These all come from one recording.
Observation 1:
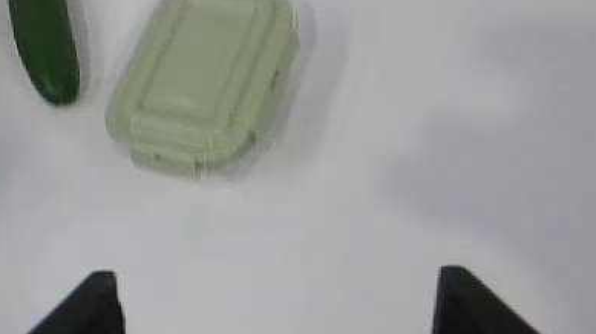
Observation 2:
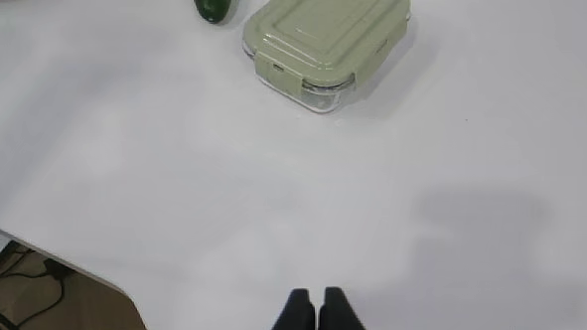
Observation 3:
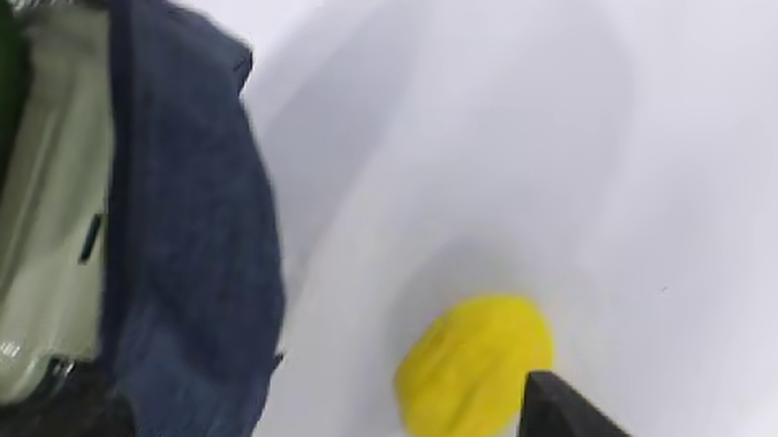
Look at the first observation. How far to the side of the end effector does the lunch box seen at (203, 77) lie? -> 38 mm to the left.
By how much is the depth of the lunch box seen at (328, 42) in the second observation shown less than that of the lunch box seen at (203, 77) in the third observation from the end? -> 111 mm.
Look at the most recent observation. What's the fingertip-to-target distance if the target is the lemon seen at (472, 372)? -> 223 mm.
